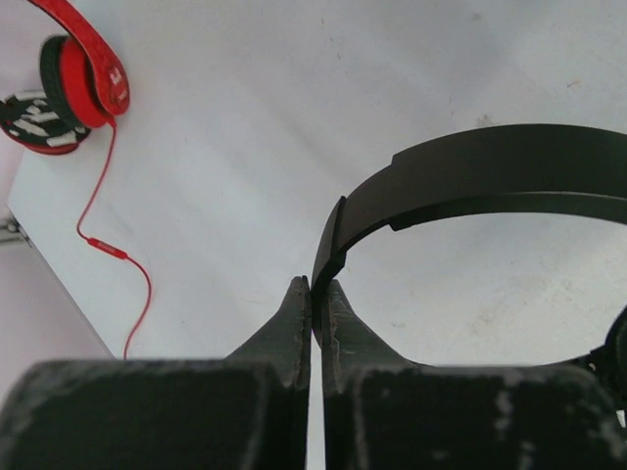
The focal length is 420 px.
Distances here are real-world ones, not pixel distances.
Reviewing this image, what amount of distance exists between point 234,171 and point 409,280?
0.632 feet

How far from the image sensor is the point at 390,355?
83mm

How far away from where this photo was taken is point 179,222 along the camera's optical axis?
0.452m

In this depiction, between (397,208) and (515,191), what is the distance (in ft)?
0.087

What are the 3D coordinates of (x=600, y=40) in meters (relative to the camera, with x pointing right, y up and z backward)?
(0.175, 0.119, -0.250)

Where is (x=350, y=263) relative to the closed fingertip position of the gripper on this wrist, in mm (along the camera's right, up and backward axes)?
(30, -7, -210)

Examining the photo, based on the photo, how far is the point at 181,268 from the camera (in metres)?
0.462

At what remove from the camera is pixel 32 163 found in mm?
572

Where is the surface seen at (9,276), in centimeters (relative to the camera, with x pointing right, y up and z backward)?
(-44.6, -6.1, -62.5)

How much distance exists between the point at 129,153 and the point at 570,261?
17.28 inches

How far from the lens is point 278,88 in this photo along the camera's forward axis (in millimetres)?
366

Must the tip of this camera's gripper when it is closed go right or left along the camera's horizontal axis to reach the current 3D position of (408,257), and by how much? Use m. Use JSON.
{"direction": "right", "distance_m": 0.073}

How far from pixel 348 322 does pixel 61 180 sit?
562mm

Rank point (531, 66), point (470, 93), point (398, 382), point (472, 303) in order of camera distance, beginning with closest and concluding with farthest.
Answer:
point (398, 382) < point (531, 66) < point (470, 93) < point (472, 303)

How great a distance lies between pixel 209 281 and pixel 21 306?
0.349 metres

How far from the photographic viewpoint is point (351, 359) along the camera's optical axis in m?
0.077

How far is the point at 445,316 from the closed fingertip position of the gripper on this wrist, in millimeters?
209

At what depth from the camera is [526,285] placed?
29.3 centimetres

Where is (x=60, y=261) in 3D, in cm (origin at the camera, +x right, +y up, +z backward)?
(-34.4, -3.7, -57.8)

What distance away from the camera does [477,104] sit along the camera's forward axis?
290 millimetres

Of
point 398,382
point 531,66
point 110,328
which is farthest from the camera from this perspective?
point 110,328

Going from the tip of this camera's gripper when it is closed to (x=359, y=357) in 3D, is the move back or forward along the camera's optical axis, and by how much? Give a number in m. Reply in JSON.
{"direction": "back", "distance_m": 0.071}

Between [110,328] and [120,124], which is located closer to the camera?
[120,124]

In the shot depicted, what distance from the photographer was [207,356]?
0.465 m

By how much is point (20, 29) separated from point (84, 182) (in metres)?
0.175

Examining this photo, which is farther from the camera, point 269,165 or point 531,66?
point 269,165

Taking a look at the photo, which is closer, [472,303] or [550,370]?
[550,370]
